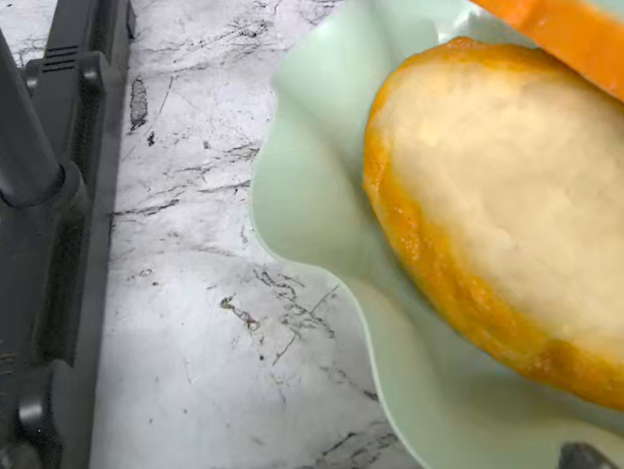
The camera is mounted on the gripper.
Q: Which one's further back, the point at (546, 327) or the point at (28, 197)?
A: The point at (28, 197).
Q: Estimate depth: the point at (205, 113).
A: 0.274 metres.
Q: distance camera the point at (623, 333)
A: 0.144 metres.
